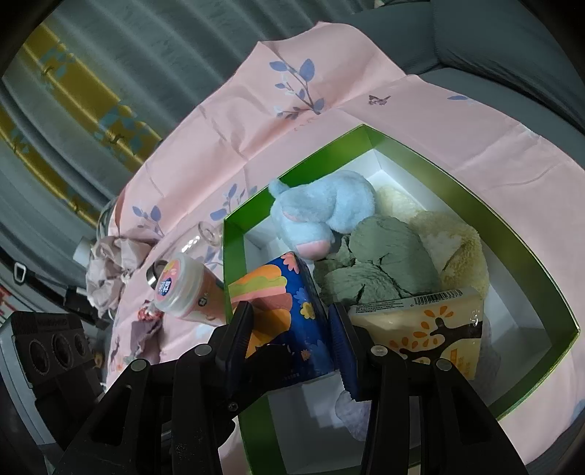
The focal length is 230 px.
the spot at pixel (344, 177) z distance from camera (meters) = 0.172
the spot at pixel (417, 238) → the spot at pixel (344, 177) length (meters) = 0.084
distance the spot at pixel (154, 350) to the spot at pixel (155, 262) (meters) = 0.166
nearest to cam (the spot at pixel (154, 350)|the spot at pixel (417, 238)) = spot at pixel (417, 238)
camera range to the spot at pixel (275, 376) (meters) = 0.097
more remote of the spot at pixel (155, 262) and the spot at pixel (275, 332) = spot at pixel (155, 262)
